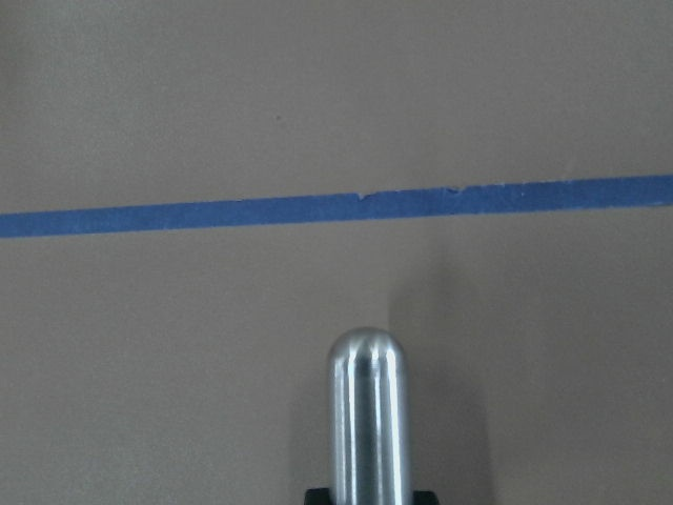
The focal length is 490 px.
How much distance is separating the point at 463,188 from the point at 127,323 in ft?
0.45

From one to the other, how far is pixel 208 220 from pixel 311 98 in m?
0.06

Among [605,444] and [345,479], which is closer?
[345,479]

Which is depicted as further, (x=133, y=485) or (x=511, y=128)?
(x=133, y=485)

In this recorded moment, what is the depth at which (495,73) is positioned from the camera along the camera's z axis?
166 mm

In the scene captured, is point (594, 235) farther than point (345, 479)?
Yes

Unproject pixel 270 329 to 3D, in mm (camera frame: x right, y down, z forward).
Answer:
(-24, 27, 180)

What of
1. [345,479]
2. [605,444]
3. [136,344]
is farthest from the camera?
[136,344]

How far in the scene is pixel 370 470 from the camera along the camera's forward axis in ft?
0.45

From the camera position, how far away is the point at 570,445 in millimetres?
162

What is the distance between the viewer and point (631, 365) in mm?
159

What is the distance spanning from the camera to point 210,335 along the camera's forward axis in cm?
18.4

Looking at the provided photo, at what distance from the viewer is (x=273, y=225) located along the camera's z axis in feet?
0.59

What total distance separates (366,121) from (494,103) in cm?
4.4

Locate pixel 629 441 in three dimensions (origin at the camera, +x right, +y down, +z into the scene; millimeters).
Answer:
(95, 61, 159)

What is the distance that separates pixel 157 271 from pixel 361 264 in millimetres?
79

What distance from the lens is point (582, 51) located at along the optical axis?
0.16 m

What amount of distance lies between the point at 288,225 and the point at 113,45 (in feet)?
0.33

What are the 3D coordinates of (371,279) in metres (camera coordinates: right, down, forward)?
(0.012, 0.009, 0.174)

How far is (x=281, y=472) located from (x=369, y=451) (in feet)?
0.18

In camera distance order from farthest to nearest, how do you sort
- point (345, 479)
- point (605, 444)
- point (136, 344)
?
point (136, 344) → point (605, 444) → point (345, 479)

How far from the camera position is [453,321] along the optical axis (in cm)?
16.9

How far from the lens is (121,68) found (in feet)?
0.62
